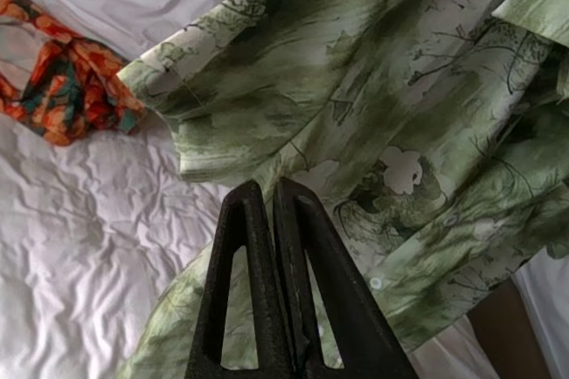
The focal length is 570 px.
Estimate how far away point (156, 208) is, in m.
1.02
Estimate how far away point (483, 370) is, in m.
1.01
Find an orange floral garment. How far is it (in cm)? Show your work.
Location: (67, 99)
Opposite edges: (6, 113), (60, 24)
Apparent span = √((60 − 6)² + (113 − 24)²) = 104 px
True span ≈ 20.0 cm
Depth = focal length × true span / apparent span = 570 × 20.0 / 104 = 109.6 cm
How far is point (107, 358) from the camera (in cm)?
79.5
